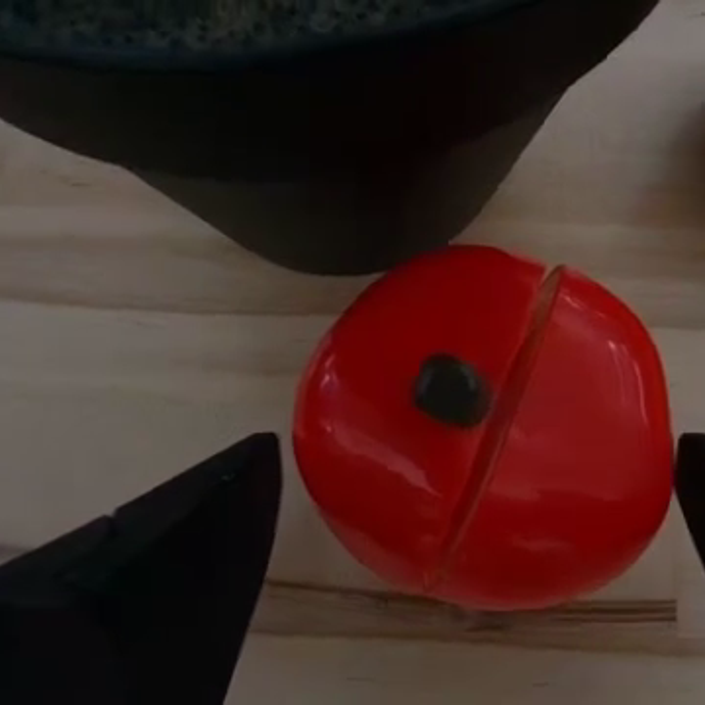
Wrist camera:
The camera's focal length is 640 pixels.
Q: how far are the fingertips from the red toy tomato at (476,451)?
25 millimeters

